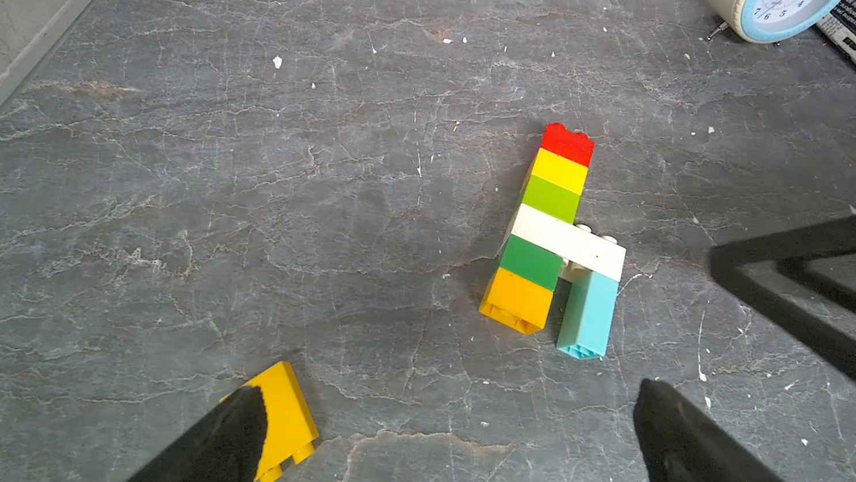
(1) Distance check: which is closer to the gripper's fingertips, the yellow lego at (553, 168) or the lego brick at (515, 300)?
Solution: The lego brick
(2) If the gripper stays put, does the green brick at (526, 259) need to shift left to align with it?
Solution: Yes
(3) in the picture, is the green brick at (526, 259) down or up relative to the yellow lego at (553, 168)?
Solution: Down
(4) Does 9 cm of forward motion overshoot the green brick at (526, 259), in terms of where the gripper's fingertips end up?
Solution: No
